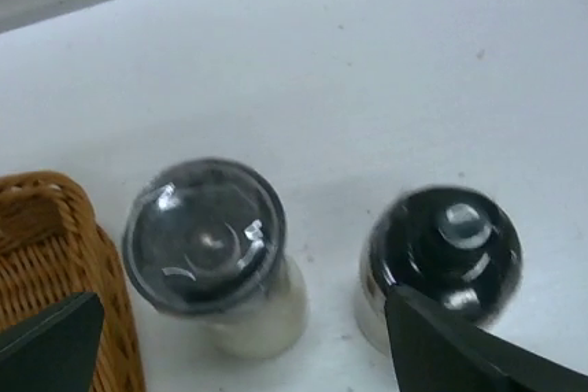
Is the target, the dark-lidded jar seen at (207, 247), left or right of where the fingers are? left
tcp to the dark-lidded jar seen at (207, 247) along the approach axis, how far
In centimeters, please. 4.0
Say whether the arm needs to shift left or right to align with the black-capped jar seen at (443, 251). right
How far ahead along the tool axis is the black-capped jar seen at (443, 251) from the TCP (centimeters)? 3.2
